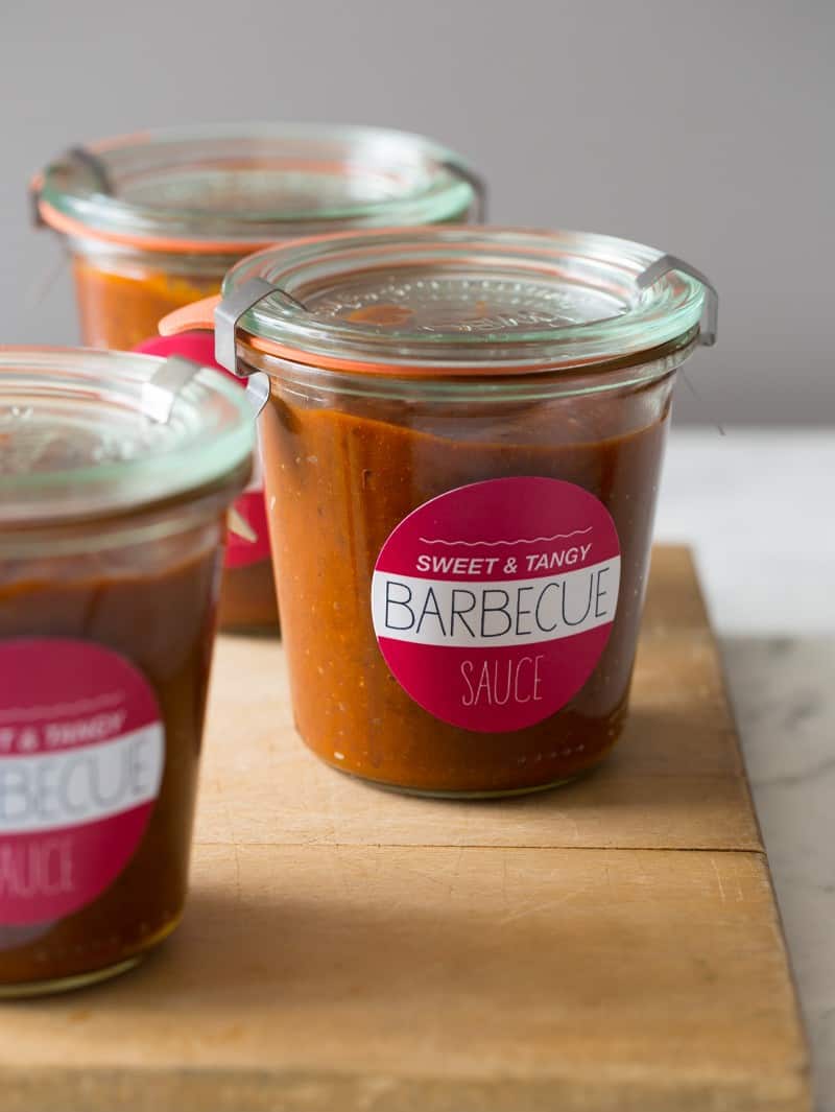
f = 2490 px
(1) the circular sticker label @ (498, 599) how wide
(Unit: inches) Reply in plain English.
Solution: Edge to edge, the circular sticker label @ (498, 599) spans 2.0 in.
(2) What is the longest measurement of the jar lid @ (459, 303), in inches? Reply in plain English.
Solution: The longest side of the jar lid @ (459, 303) is approximately 4.1 in.
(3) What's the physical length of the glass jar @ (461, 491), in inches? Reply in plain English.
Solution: Measured along its longest side, the glass jar @ (461, 491) is about 4.1 in.
